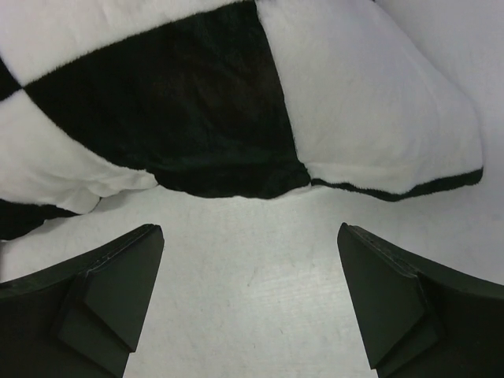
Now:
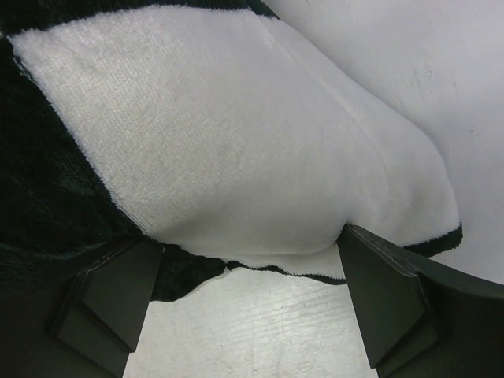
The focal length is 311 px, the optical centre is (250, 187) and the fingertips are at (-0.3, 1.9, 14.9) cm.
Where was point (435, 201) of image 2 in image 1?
[466, 147]
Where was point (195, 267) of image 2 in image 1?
[291, 176]
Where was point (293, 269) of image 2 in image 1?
[360, 185]
